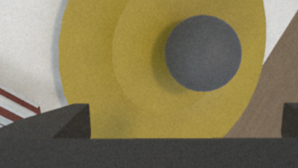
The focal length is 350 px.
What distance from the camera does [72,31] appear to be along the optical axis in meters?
0.240

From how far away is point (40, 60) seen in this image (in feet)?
0.812

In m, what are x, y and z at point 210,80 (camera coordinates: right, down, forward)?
(0.045, -0.003, 0.254)

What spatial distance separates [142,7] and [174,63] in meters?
0.054

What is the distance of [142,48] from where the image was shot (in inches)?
11.11

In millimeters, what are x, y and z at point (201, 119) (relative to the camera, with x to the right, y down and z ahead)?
(49, 33, 323)

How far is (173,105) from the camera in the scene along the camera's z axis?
311 mm

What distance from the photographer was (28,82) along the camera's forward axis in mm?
247

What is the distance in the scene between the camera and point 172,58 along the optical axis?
0.258 metres

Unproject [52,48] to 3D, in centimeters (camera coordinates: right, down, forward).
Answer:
(-6.9, -2.5, 25.0)

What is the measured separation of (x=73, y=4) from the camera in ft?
0.775

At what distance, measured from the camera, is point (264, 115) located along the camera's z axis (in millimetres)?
1674

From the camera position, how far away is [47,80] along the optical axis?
0.253m

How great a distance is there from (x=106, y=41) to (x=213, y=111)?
128 millimetres
